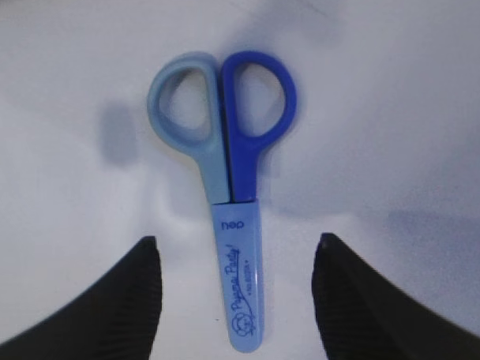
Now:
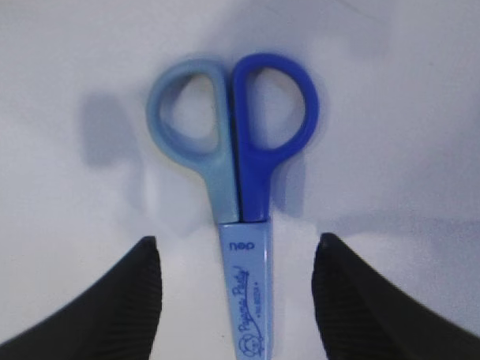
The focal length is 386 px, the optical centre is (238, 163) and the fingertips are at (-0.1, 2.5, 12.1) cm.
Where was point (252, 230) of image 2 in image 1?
[241, 210]
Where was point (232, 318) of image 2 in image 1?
[225, 297]
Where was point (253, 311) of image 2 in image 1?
[244, 289]
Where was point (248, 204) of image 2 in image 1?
[237, 186]
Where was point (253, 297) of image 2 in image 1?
[244, 275]
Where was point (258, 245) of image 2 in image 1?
[247, 224]
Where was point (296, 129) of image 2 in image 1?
[278, 117]
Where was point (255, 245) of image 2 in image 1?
[244, 224]
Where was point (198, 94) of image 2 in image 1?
[192, 89]
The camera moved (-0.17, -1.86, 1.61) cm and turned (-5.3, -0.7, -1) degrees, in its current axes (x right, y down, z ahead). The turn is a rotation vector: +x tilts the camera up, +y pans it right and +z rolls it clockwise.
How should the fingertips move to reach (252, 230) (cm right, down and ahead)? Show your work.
Same point in image 1: (241, 210)
Lens distortion: small
Corrected for the turn = (241, 210) rotated by (5.3, 0.7, 1) degrees = (245, 174)
Parallax in y = 174 - 230 = -56 px
Pixels from centre = 174 - 163 = 11 px
Depth = (focal length * move down - pixels from centre * move ahead) / parallax = (386 * (-1.86) - 11 * 1.61) / (-56) = (-717.96 - 17.71) / (-56) = -735.67 / (-56) = 13.1 cm
Right of the camera = (x - centre x) * depth / focal length = (252 - 238) * 13.1 / 386 = 0.5 cm
Down from the camera = (y - centre y) * depth / focal length = (230 - 163) * 13.1 / 386 = 2.3 cm
Offset = (right, down, depth) - fingertips = (0.5, 2.3, 13.1) - (-0.1, 2.5, 12.1) = (0.6, -0.2, 1.0) cm
If I closed now, would that point be between the fingertips? maybe
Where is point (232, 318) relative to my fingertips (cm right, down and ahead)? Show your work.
Same point in image 1: (225, 297)
Lens distortion: small
Corrected for the turn = (225, 297) rotated by (5.3, 0.7, 1) degrees = (228, 258)
Parallax in y = 258 - 318 = -60 px
Pixels from centre = 258 - 163 = 95 px
Depth = (focal length * move down - pixels from centre * move ahead) / parallax = (386 * (-1.86) - 95 * 1.61) / (-60) = (-717.96 - 152.95) / (-60) = -870.91 / (-60) = 14.5 cm
Right of the camera = (x - centre x) * depth / focal length = (232 - 238) * 14.5 / 386 = -0.2 cm
Down from the camera = (y - centre y) * depth / focal length = (318 - 163) * 14.5 / 386 = 5.8 cm
Offset = (right, down, depth) - fingertips = (-0.2, 5.8, 14.5) - (-0.1, 2.5, 12.1) = (-0.1, 3.3, 2.4) cm
If I closed now, would that point be between the fingertips? no
